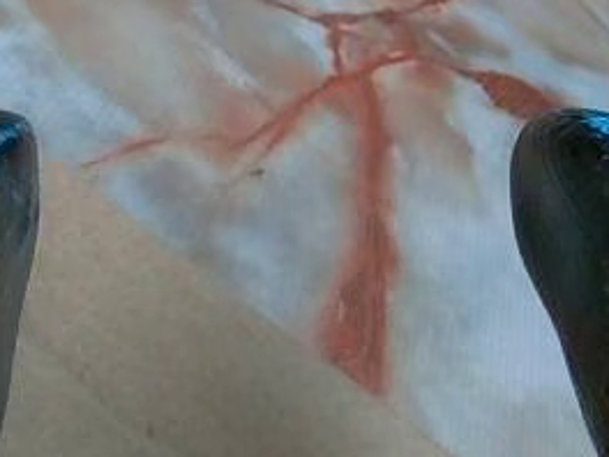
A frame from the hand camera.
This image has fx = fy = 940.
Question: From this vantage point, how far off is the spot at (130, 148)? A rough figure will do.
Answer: 14 cm or so.

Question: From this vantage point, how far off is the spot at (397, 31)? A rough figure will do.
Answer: 21 cm or so.

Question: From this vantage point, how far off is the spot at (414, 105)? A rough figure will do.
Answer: 20 cm or so.

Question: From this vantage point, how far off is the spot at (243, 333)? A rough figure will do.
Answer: 13 cm or so.

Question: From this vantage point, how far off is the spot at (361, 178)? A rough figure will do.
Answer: 17 cm or so.

